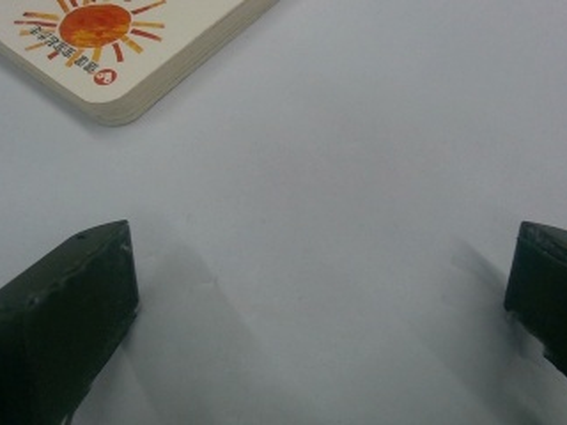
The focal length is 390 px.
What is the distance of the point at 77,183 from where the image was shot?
0.113m

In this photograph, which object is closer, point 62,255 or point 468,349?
point 62,255

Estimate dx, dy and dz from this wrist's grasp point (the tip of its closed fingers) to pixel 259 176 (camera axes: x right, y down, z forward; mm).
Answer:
(-17, -19, 2)

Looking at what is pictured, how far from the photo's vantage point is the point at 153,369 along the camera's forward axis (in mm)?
90

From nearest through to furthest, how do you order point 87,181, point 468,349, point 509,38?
point 468,349, point 87,181, point 509,38

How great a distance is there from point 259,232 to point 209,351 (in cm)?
3.3

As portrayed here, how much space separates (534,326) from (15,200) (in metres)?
0.136

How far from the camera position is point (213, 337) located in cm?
9.3

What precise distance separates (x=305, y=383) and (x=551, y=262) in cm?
5.7

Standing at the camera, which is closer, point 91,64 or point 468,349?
point 468,349

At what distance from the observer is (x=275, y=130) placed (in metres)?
0.122

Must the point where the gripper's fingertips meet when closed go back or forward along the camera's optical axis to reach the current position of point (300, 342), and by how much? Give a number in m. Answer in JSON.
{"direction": "back", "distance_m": 0.020}

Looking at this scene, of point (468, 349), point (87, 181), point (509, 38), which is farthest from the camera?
point (509, 38)

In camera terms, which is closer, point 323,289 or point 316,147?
point 323,289

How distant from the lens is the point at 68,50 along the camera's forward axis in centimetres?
12.4

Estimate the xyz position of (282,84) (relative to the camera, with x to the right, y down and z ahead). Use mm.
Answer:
(0, -44, 131)

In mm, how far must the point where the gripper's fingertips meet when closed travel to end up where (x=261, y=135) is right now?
38

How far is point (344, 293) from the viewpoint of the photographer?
98 mm

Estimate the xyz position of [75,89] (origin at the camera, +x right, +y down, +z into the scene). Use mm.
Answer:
(-63, -37, 116)

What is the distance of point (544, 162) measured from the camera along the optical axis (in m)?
0.116

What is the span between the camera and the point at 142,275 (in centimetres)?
10.1

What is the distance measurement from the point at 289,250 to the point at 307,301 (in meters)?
0.015

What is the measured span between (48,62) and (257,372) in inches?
4.47

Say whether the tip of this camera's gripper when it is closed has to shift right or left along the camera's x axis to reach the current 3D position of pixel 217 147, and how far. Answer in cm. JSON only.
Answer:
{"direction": "left", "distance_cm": 3.0}

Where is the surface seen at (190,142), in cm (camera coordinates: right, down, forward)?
(-2.9, -2.2, 12.0)

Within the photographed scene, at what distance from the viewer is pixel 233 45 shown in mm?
140
